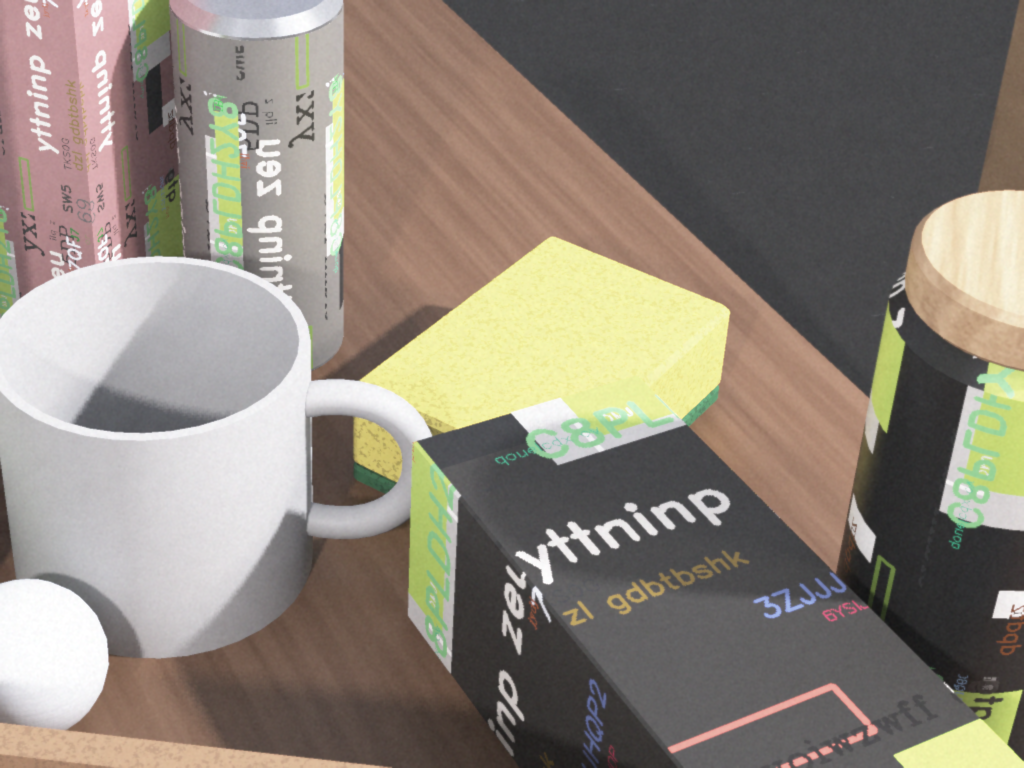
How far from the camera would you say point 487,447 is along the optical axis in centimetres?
54.2

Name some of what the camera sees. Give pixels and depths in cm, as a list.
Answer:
- can (265, 147): 61.3 cm
- ball (48, 655): 51.2 cm

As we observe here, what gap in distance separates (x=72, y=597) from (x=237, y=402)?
102 mm

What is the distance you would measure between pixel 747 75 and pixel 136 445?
2479mm

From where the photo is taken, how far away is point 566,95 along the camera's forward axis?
283.5 cm

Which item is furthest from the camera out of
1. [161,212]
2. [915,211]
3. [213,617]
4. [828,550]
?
[915,211]

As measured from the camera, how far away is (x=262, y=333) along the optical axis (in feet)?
1.928

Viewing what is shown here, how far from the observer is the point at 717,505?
0.527 metres

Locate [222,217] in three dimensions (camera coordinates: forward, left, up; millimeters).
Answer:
(630, 92, 53)

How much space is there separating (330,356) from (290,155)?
0.279 ft

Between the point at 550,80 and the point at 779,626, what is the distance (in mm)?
2431

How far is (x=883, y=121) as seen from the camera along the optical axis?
2.819 metres

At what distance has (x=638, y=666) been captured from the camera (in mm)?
477

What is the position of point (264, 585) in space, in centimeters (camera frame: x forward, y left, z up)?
(56.7, 7.0, -5.7)

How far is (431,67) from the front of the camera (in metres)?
0.861

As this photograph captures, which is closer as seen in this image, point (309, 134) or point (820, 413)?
point (309, 134)

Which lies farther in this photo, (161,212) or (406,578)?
(161,212)

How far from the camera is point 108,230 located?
24.89 inches
